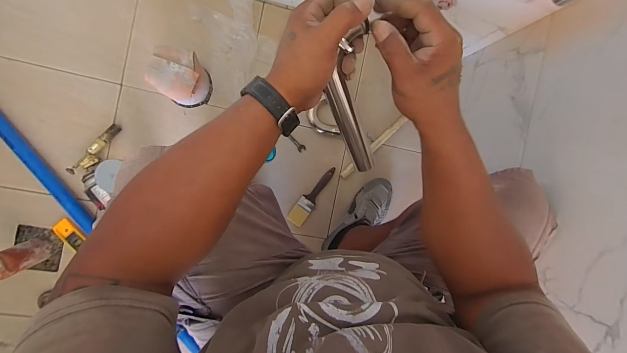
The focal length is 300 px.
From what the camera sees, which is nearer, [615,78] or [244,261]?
[244,261]

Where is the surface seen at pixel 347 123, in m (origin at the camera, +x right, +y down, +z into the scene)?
(0.043, -0.066, 0.374)

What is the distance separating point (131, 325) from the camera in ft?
0.72

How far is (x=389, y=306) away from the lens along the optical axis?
0.32 metres

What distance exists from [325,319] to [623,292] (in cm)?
44.0

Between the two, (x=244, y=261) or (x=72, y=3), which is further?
(x=72, y=3)

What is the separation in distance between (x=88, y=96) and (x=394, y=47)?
30.51 inches

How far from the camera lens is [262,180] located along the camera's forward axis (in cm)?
81.1

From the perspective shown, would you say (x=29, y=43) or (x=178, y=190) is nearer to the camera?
(x=178, y=190)

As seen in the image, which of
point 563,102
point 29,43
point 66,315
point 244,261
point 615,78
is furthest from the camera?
point 29,43

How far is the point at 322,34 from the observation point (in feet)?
0.87

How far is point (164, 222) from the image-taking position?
0.846 ft

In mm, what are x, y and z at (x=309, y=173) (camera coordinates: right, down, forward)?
(-12, -9, 842)

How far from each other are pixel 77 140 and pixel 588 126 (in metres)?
1.06

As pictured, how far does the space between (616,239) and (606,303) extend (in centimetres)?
9.4

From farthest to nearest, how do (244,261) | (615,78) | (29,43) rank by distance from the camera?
(29,43) → (615,78) → (244,261)

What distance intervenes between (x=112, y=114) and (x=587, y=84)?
3.320 ft

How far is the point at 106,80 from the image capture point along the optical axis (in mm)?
740

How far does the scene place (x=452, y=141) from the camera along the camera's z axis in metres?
0.31

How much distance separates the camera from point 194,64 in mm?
636

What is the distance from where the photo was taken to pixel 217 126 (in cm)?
28.6

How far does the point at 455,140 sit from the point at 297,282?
23.6 cm

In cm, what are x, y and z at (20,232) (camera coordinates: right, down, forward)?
(-71.9, 13.8, 72.9)
